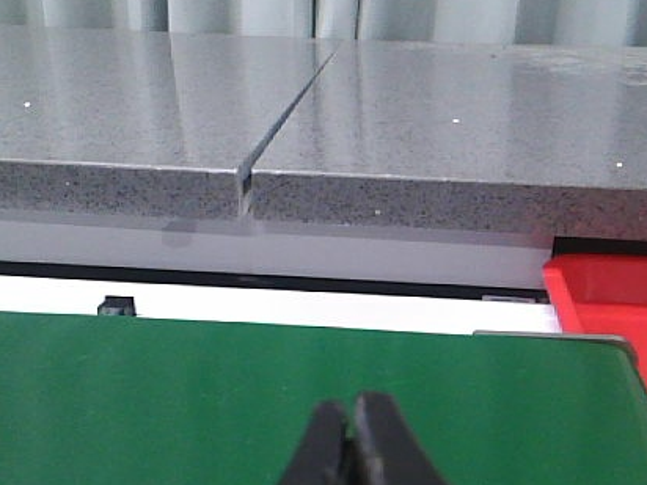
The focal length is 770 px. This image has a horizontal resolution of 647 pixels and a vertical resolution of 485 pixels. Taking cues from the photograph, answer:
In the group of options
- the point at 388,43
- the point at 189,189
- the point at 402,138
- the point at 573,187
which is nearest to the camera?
the point at 573,187

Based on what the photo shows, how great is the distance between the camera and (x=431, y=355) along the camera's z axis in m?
0.367

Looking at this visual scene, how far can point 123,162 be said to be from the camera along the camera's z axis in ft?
1.828

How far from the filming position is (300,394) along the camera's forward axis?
339 millimetres

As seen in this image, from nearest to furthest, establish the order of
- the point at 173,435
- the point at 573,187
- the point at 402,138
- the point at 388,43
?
1. the point at 173,435
2. the point at 573,187
3. the point at 402,138
4. the point at 388,43

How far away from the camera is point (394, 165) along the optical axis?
0.553m

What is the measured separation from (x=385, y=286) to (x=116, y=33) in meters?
0.709

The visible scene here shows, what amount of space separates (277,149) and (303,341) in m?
0.243

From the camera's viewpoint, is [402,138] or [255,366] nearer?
[255,366]

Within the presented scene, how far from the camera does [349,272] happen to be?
58.3cm

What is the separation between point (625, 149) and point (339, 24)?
0.590 metres

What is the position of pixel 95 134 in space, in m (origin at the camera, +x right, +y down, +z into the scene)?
(-0.181, -0.086, 0.622)

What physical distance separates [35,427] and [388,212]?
0.290 m

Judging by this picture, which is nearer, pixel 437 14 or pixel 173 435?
pixel 173 435

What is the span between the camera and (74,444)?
309 millimetres

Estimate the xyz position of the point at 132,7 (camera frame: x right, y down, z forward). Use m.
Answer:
(-0.275, -0.340, 1.133)

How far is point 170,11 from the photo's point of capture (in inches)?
44.18

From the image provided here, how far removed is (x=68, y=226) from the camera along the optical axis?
58.9 cm

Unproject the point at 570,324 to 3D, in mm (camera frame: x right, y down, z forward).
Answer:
(155, 51, 480)

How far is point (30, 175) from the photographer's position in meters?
0.562

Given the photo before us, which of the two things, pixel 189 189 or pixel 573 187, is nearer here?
pixel 573 187

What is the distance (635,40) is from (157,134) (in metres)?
0.777

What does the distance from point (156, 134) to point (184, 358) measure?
30.2 cm
